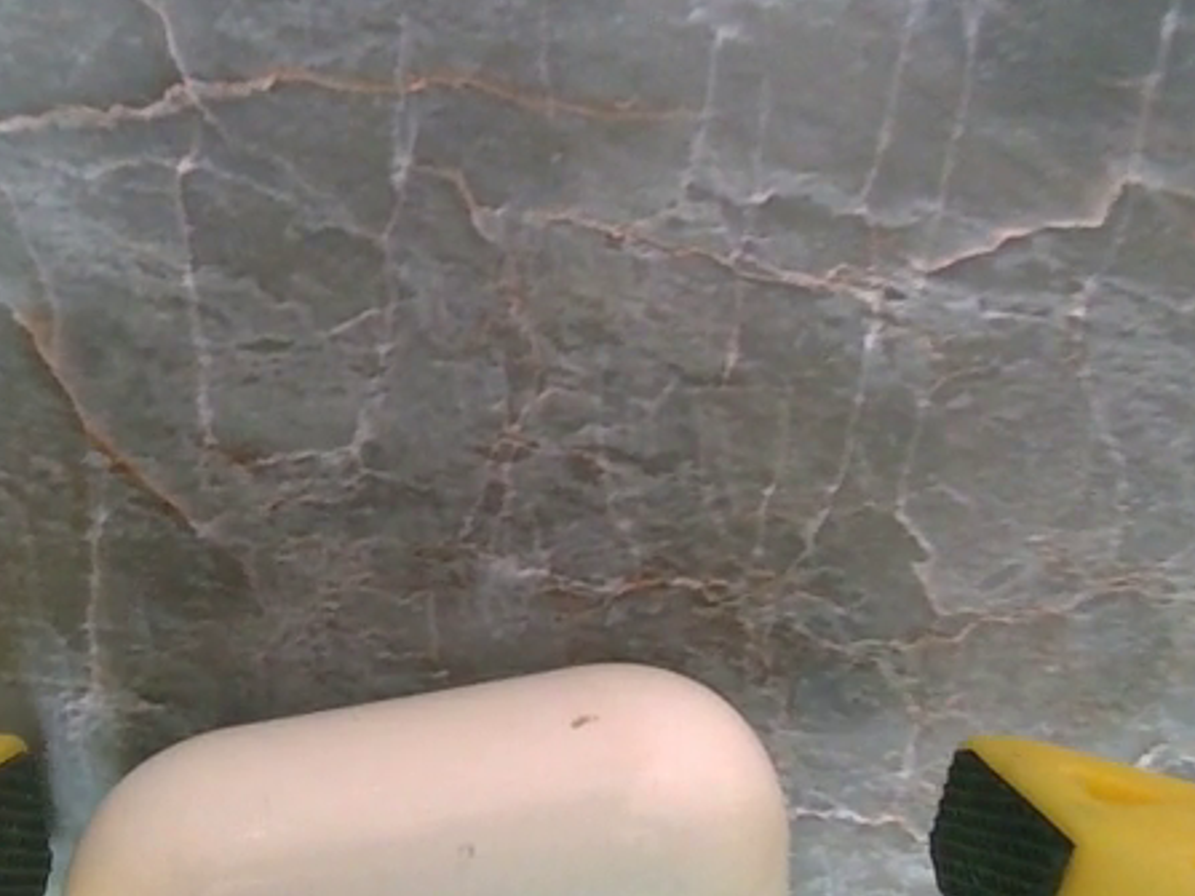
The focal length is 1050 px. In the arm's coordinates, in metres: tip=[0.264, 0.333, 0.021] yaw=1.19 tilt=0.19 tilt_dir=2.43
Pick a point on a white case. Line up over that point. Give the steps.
White case: at (423, 841)
Going straight down, the gripper lands at: (490, 783)
Error right in the picture: about -0.006 m
Error up in the picture: about 0.003 m
Picture right, in the arm's axes = (cos(yaw), sin(yaw)) = (cos(1.19), sin(1.19)) = (0.372, 0.928)
Picture up, in the arm's axes = (-sin(yaw), cos(yaw)) = (-0.928, 0.372)
Move = error right * picture right + error up * picture up = -0.006 * (0.372, 0.928) + 0.003 * (-0.928, 0.372) = (-0.005, -0.004) m
New position = tip + move = (0.264, 0.333) + (-0.005, -0.004) = (0.259, 0.329) m
Distance to move = sqrt((-0.005)^2 + (-0.004)^2) = 0.006 m
Lined up to begin with (within 0.02 m)? 0.006 < 0.02, so yes
